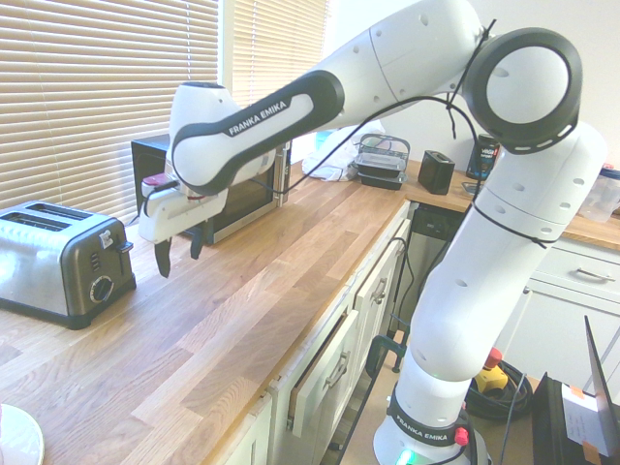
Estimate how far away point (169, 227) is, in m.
0.634
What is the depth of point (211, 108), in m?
0.574
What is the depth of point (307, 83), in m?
0.440
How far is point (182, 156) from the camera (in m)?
0.494
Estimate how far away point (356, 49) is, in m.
0.446
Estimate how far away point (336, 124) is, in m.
0.472
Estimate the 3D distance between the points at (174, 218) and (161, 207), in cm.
4.6
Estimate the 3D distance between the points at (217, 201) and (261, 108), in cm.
32.3
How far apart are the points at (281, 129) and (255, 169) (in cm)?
12.1
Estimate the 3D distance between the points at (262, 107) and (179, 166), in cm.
13.8
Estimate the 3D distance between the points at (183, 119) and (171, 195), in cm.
12.4
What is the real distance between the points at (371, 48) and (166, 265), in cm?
49.6
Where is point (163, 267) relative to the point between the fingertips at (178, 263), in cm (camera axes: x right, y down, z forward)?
-1.0, 0.3, -5.3
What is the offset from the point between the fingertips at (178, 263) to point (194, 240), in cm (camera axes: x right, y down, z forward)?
2.5, -4.5, 1.8
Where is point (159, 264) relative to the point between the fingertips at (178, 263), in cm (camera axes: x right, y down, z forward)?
-1.7, -0.3, -5.2
